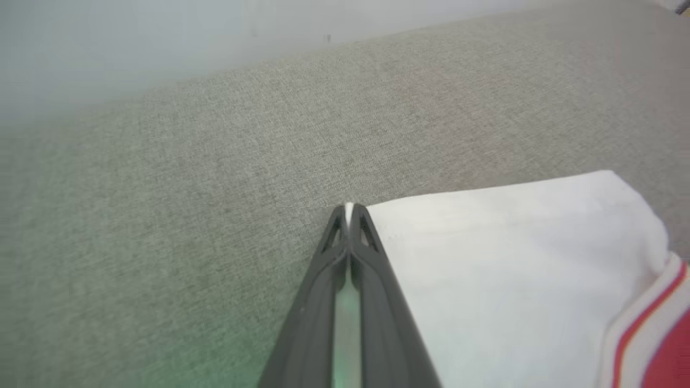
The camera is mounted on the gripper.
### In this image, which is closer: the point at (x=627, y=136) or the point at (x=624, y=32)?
point at (x=627, y=136)

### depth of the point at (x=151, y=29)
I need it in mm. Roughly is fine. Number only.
220

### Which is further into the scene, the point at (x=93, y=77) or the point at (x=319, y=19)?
point at (x=319, y=19)

